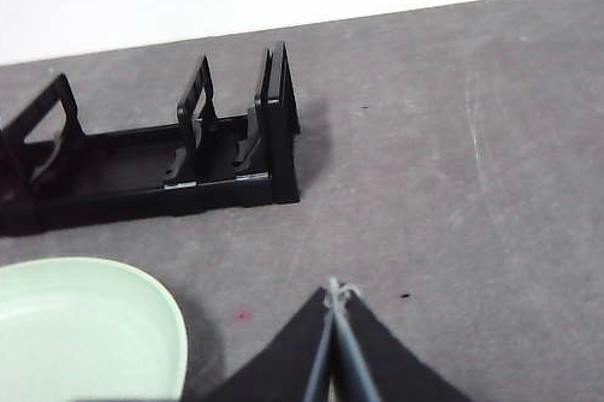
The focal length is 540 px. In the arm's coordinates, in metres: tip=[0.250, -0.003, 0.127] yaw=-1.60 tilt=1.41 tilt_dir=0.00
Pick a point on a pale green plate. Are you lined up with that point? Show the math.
Pale green plate: at (47, 333)
Going straight down, the gripper lands: below the picture
Error right in the picture ≈ -0.176 m
Error up in the picture ≈ 0.118 m
Picture right, in the arm's axes = (cos(yaw), sin(yaw)) = (cos(-1.60), sin(-1.60)) = (-0.029, -1.000)
Picture up, in the arm's axes = (-sin(yaw), cos(yaw)) = (1.000, -0.029)
Move = error right · picture right + error up · picture up = -0.176 · (-0.029, -1.000) + 0.118 · (1.000, -0.029) = (0.123, 0.173) m
Goal = tip + move = (0.250, -0.003) + (0.123, 0.173) = (0.373, 0.170) m
Length of the move = √(0.123² + 0.173²) = 0.212 m
Lined up (within 0.02 m)? 0.212 ≥ 0.02, so no
